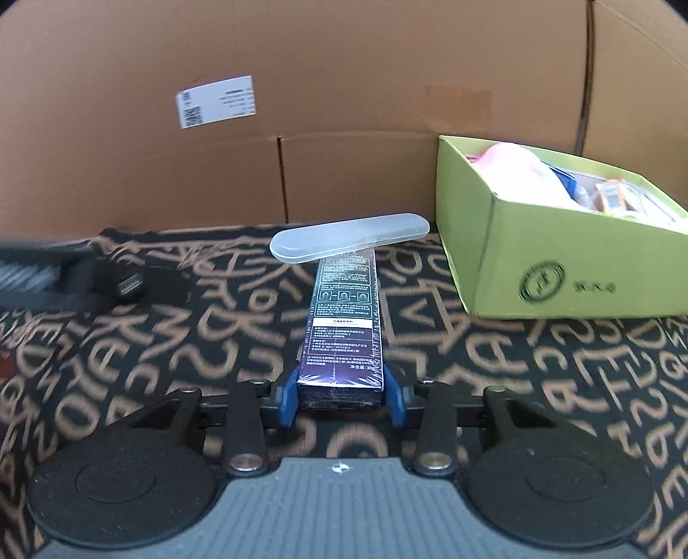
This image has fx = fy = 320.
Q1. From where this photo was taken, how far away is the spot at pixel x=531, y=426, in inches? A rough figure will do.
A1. 3 inches.

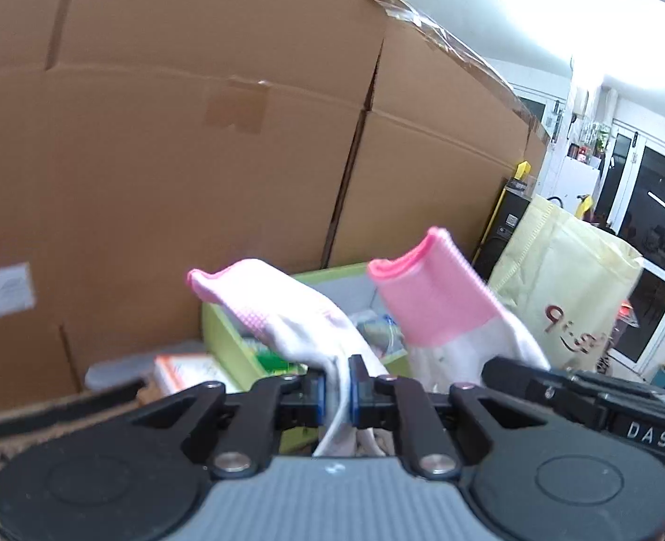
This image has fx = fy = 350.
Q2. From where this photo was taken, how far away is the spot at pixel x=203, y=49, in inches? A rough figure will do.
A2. 9 inches.

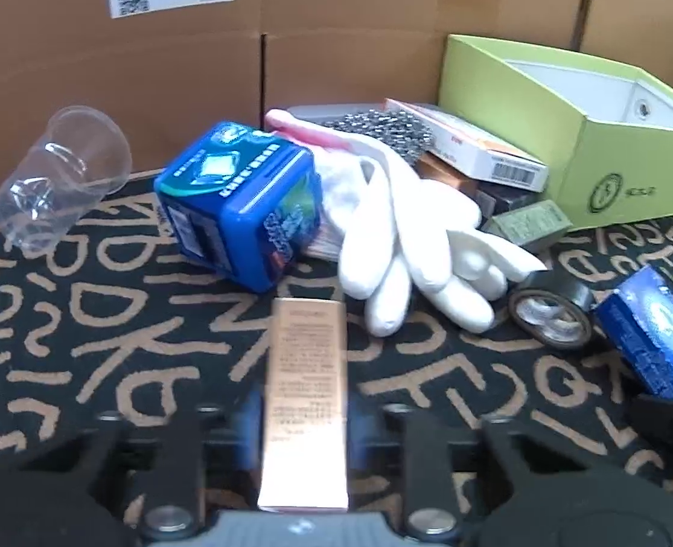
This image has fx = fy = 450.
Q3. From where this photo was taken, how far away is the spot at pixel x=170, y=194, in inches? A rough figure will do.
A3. 7 inches.

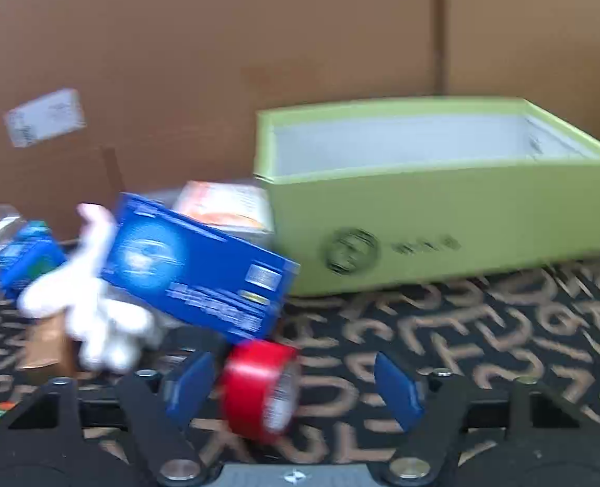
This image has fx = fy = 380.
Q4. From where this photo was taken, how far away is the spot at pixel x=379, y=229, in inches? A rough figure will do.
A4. 10 inches.

